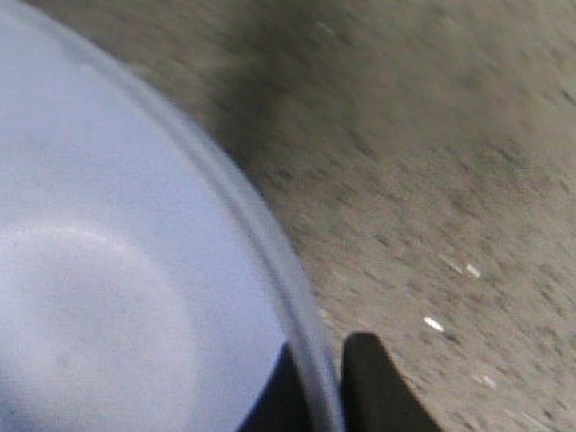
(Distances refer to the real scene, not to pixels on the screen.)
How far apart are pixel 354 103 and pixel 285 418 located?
158mm

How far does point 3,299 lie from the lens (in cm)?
15.8

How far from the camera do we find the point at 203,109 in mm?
244

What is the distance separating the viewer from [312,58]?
0.782 feet

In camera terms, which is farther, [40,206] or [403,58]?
[403,58]

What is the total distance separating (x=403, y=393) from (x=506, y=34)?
166mm

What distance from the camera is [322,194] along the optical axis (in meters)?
0.230

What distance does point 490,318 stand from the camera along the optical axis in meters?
0.217

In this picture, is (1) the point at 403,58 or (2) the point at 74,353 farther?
(1) the point at 403,58

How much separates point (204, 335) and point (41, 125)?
0.168ft

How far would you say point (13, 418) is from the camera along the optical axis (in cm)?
15.9

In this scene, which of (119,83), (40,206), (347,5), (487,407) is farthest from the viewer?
(347,5)

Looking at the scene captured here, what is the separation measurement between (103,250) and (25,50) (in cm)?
4.5

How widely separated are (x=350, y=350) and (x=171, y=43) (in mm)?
171

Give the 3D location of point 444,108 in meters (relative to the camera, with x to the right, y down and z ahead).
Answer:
(0.050, -0.035, 0.227)

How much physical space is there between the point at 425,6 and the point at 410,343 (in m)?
0.109

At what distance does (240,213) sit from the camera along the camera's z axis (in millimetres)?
137

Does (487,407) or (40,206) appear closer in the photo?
(40,206)

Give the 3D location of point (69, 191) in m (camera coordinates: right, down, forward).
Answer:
(-0.043, -0.005, 0.147)

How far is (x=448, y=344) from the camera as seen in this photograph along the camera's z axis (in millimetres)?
219

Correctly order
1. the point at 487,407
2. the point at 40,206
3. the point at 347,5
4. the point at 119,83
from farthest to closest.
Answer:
the point at 347,5 → the point at 487,407 → the point at 40,206 → the point at 119,83

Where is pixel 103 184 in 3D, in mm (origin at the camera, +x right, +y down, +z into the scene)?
(-36, -6, 143)

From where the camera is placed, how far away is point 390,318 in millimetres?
222
